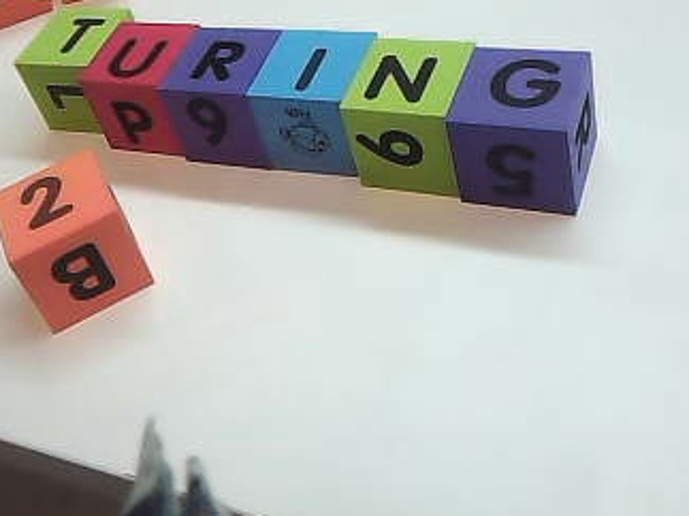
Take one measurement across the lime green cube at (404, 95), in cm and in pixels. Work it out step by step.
Real span ~ 6.8 cm
Edge pixels: (395, 187), (410, 41)
Apparent span = sqrt((410 - 395)**2 + (187 - 41)**2) = 147 px
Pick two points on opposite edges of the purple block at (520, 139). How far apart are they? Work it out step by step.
Real span ~ 6.7 cm
Edge pixels: (518, 208), (524, 52)
Apparent span = sqrt((524 - 518)**2 + (208 - 52)**2) = 156 px
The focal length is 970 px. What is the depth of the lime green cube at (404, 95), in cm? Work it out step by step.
Depth = focal length * real span / apparent span = 970 * 6.8 / 147 = 44.9 cm
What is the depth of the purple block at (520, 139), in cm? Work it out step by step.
Depth = focal length * real span / apparent span = 970 * 6.7 / 156 = 41.7 cm
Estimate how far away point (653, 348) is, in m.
0.355
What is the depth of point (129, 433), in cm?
38.7
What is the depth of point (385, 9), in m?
0.560
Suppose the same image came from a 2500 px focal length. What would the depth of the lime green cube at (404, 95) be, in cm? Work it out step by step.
Depth = focal length * real span / apparent span = 2500 * 6.8 / 147 = 115.6 cm
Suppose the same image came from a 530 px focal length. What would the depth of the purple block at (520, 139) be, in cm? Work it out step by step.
Depth = focal length * real span / apparent span = 530 * 6.7 / 156 = 22.8 cm
